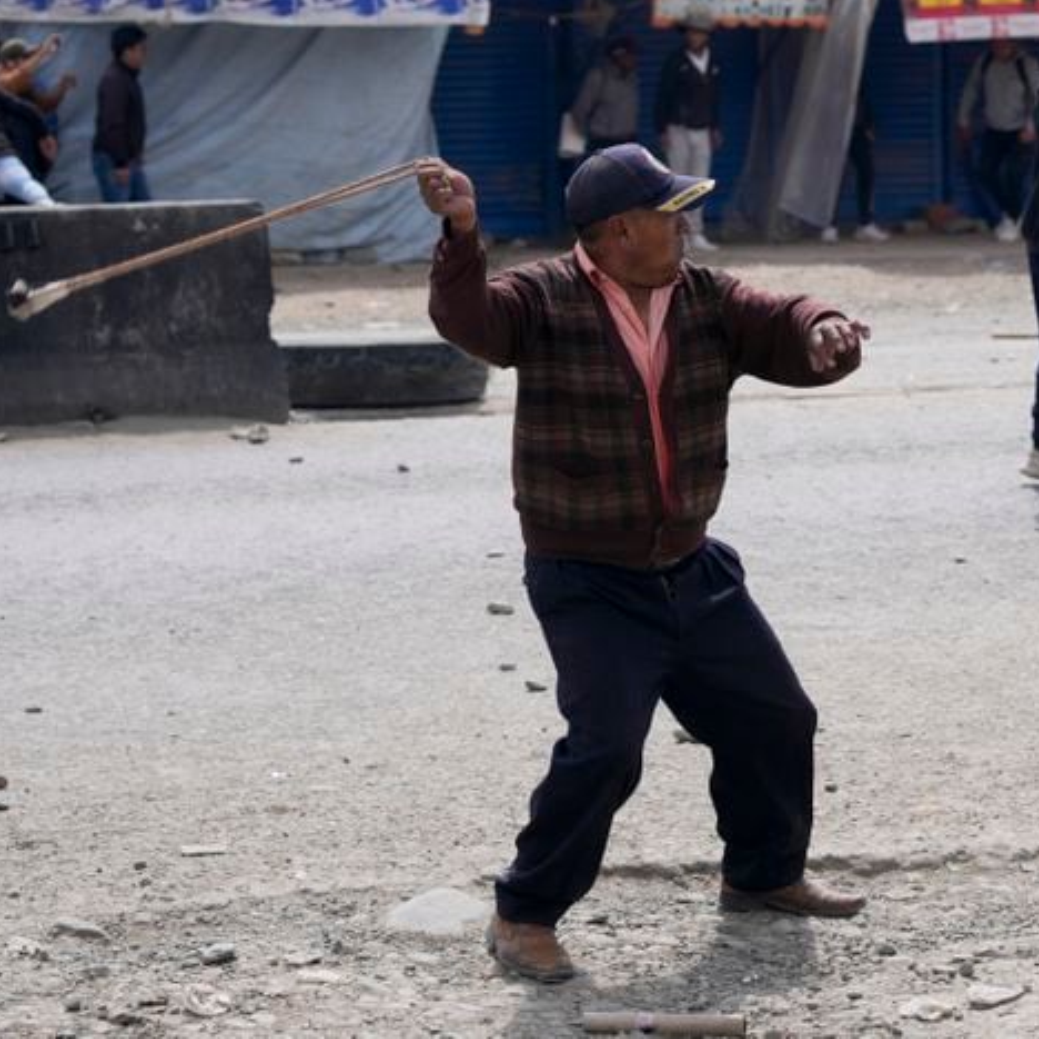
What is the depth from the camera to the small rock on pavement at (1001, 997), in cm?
495.5
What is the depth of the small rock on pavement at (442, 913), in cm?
535.5
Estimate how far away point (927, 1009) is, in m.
4.891
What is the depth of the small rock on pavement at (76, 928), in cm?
524.6
